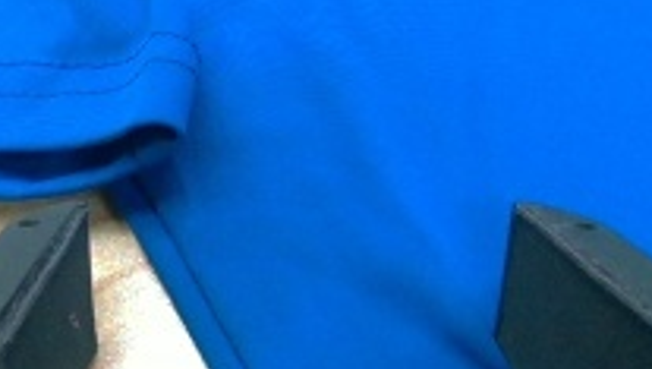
Q: How far into the scene is the spot at pixel [417, 219], counting from the camera?
(A) 0.234 m
(B) 0.112 m
(C) 0.487 m
(D) 1.016 m
A: (B) 0.112 m
Q: How far into the scene is the spot at pixel [11, 209], counting from the camera?
(A) 0.059 m
(B) 0.105 m
A: (B) 0.105 m
Q: How far into the scene is the spot at pixel [373, 247], counting from the camera?
(A) 0.051 m
(B) 0.112 m
(C) 0.024 m
A: (B) 0.112 m
Q: How far into the scene is the spot at pixel [1, 335], counting from the camera?
(A) 0.035 m
(B) 0.019 m
(C) 0.063 m
A: (C) 0.063 m
Q: How far into the scene is the spot at pixel [631, 115], counting from the camera?
(A) 0.125 m
(B) 0.080 m
(C) 0.197 m
A: (A) 0.125 m
Q: How far into the scene is the spot at pixel [414, 58], counting from the camera?
(A) 0.088 m
(B) 0.128 m
(C) 0.041 m
(D) 0.060 m
A: (B) 0.128 m
Q: is the spot at pixel [360, 61] further away than 0.3 m from cam
(A) Yes
(B) No
A: (B) No
